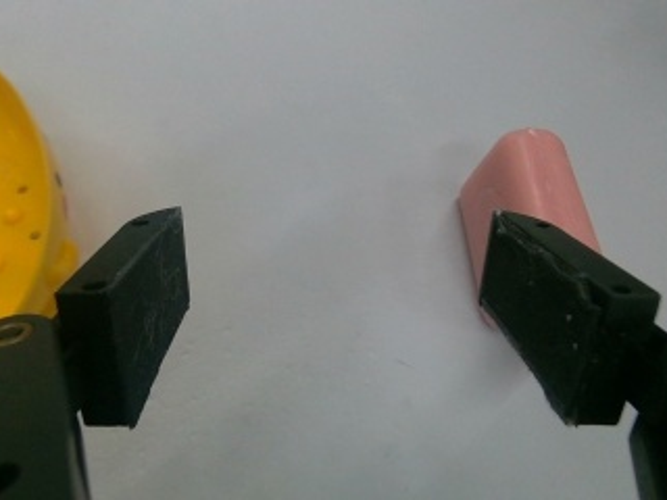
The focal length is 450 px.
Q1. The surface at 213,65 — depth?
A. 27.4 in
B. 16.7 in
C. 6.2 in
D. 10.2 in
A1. D.

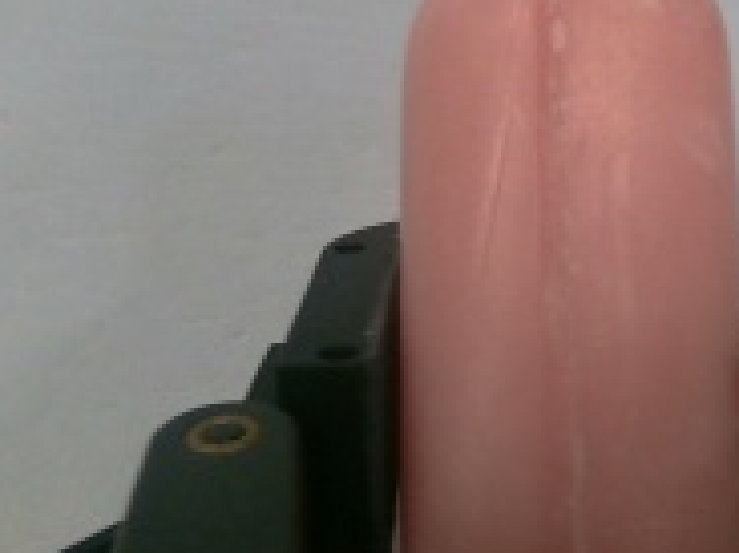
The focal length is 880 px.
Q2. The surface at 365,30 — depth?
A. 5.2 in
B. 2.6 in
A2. A.

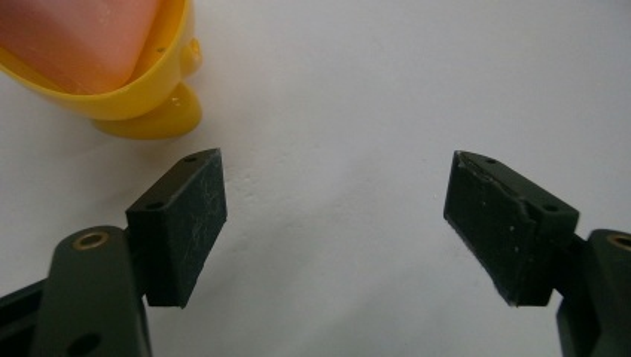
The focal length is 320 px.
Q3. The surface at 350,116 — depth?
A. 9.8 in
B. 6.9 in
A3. B.

